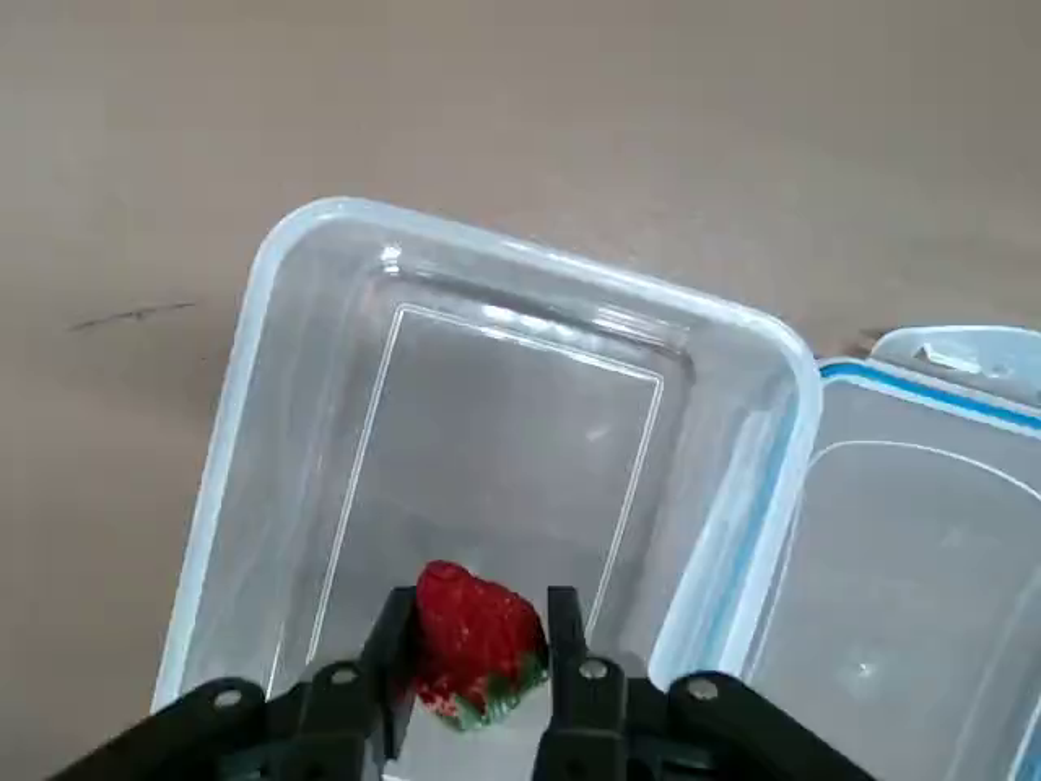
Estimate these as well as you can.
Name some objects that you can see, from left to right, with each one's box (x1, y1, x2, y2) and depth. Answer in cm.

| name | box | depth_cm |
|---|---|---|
| clear plastic container | [155, 200, 820, 781] | 20.2 |
| clear plastic lid | [740, 363, 1041, 781] | 21.1 |

